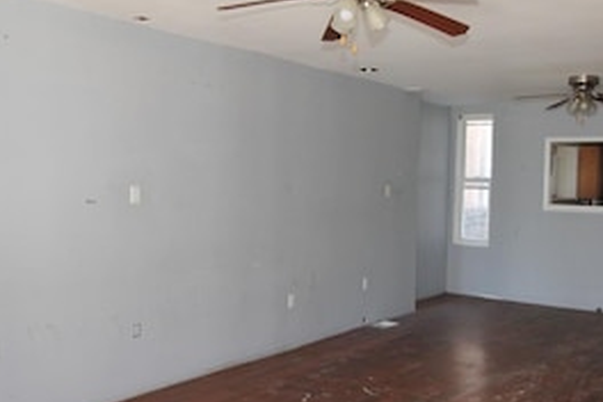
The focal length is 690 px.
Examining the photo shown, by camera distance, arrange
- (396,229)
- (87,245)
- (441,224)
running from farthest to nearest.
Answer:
(441,224), (396,229), (87,245)

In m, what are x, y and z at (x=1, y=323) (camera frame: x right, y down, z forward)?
(-1.51, 0.64, 3.77)

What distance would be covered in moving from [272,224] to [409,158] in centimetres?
206

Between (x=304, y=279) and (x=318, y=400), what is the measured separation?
5.13 ft

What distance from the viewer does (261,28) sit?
14.3ft

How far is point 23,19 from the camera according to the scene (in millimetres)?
3858

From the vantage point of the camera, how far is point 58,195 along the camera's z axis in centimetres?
402

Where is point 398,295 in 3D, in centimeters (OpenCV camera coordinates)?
(100, 96, 684)

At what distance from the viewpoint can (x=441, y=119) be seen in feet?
26.6

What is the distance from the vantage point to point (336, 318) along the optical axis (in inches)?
239

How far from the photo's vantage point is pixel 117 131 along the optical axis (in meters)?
4.30

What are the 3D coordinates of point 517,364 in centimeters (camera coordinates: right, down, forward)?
(165, 125, 504)

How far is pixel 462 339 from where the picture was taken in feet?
19.3

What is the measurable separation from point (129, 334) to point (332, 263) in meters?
2.10

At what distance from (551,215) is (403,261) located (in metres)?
1.91

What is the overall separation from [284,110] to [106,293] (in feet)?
6.60

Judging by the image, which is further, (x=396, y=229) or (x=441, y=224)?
(x=441, y=224)

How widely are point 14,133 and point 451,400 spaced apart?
114 inches

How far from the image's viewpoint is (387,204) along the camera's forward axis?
6601mm

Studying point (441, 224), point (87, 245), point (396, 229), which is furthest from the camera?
point (441, 224)

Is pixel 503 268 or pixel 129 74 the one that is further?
pixel 503 268

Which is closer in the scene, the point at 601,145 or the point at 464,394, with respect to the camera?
the point at 464,394

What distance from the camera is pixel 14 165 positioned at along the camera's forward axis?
3.82 m
